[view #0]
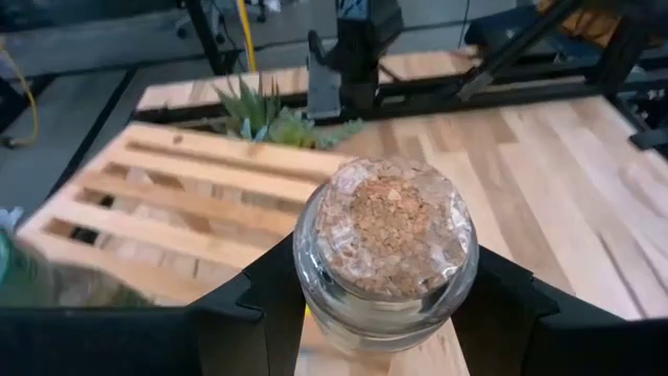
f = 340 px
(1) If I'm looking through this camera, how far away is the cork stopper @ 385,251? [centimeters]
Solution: Approx. 6.7cm
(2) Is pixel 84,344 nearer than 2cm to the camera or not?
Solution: Nope
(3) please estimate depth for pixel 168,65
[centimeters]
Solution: Approx. 227.6cm
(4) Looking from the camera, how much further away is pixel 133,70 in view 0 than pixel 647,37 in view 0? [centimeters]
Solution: Approx. 187.2cm
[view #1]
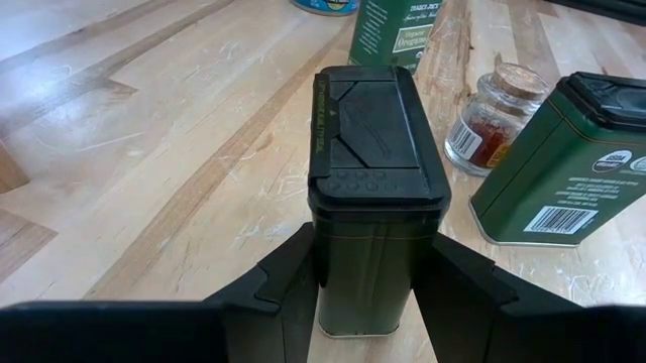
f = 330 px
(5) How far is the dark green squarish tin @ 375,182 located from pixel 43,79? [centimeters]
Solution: Approx. 23.3cm
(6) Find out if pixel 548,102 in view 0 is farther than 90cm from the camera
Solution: Nope
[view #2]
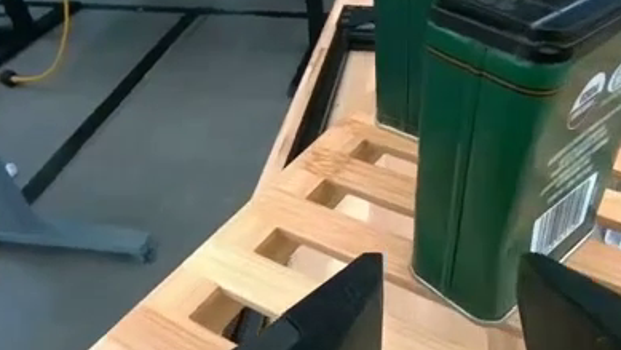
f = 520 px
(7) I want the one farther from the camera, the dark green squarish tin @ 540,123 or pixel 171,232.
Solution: Pixel 171,232
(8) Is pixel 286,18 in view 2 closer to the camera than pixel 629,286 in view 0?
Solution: Nope
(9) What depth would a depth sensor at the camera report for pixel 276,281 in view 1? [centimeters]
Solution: Approx. 6.6cm
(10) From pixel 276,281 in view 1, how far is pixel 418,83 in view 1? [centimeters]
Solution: Approx. 24.4cm
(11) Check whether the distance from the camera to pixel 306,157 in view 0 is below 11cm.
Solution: Nope
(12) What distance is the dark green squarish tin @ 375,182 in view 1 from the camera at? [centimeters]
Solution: Approx. 7.0cm
